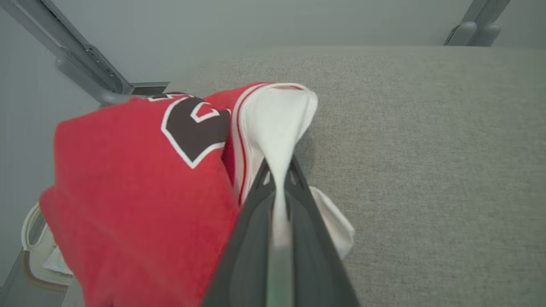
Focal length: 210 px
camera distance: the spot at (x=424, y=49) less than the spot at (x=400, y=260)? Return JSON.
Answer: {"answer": false}
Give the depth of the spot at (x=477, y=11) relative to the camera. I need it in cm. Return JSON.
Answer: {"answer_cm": 40.9}
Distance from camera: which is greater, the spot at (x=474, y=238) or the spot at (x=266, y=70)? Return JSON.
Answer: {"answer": "spot at (x=266, y=70)"}
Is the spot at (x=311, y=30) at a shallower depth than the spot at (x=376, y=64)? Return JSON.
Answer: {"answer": false}
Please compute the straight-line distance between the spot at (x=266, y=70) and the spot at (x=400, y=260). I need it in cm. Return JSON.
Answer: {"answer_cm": 21.4}
